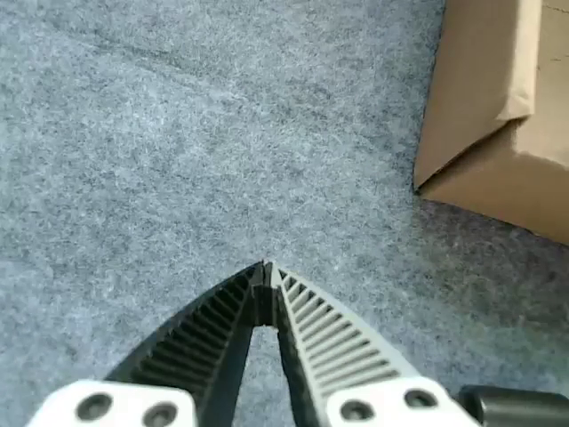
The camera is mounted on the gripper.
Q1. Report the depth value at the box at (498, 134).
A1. Roughly 4.4 inches

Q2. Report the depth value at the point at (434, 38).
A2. Roughly 7.2 inches

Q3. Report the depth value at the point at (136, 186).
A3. Roughly 6.3 inches

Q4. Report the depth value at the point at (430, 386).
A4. Roughly 3.0 inches

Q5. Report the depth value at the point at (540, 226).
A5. Roughly 6.1 inches

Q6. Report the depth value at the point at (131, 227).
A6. Roughly 6.1 inches

